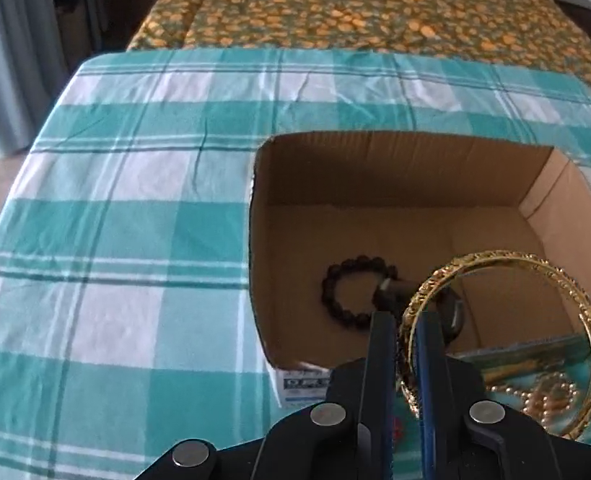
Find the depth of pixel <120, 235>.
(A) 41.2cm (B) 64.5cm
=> (A) 41.2cm
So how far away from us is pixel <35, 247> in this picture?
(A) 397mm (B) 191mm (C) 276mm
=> (A) 397mm
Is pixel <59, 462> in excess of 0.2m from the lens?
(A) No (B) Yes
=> (B) Yes
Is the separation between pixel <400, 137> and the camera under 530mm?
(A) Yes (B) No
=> (A) Yes
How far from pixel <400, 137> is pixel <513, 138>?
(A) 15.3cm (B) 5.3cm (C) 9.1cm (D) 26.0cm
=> (D) 26.0cm
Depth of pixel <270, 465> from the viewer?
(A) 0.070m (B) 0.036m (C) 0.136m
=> (A) 0.070m
